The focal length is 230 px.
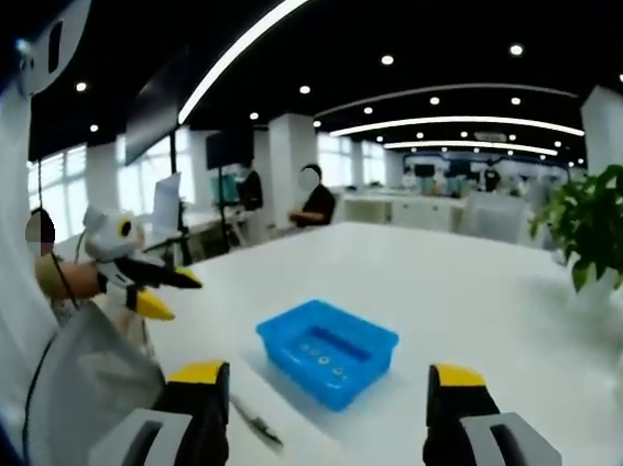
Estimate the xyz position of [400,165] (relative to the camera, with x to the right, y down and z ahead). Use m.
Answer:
(2.193, -1.741, 5.416)

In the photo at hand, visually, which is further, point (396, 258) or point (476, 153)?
point (476, 153)

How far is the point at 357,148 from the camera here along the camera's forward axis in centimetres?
536.7

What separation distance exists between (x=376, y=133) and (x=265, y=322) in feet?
19.14

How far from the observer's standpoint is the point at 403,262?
0.67 meters

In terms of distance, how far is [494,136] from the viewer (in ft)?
11.78

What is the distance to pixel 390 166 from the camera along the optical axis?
541.1cm

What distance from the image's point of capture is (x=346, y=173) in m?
5.57

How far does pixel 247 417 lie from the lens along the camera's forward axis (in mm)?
202

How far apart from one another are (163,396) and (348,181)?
18.993 feet

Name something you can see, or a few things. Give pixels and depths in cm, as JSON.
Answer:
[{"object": "container", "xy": [362, 340], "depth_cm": 30.2}]

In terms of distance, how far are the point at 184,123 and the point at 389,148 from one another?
4.62 m

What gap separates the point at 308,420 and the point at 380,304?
290 mm

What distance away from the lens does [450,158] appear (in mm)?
4483

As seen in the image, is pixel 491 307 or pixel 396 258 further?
pixel 396 258

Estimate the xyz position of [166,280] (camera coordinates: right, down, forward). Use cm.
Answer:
(-21.8, 6.6, 29.7)

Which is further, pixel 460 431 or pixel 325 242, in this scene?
pixel 325 242

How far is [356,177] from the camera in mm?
5375
